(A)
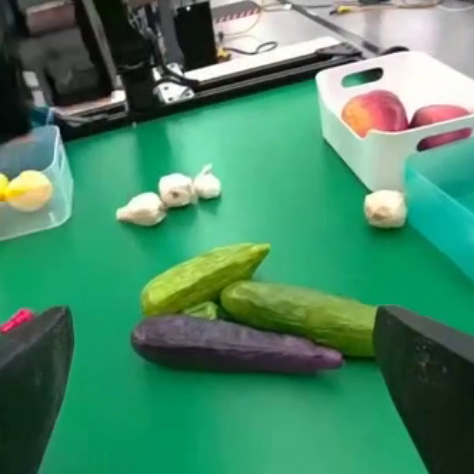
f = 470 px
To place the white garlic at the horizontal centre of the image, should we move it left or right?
left
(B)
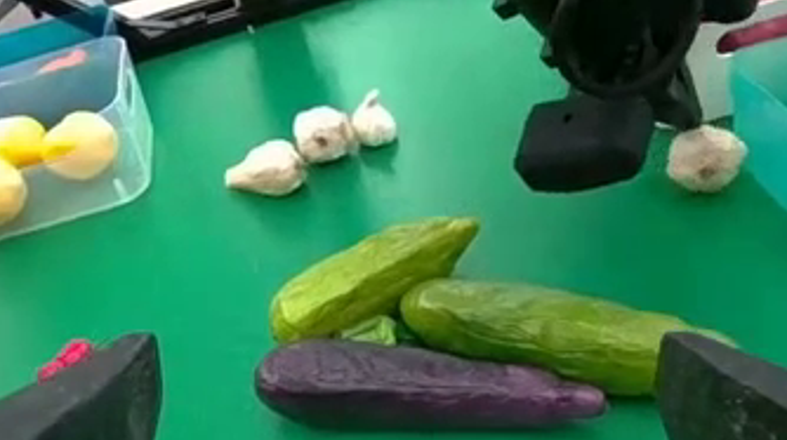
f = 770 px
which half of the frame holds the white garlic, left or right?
left
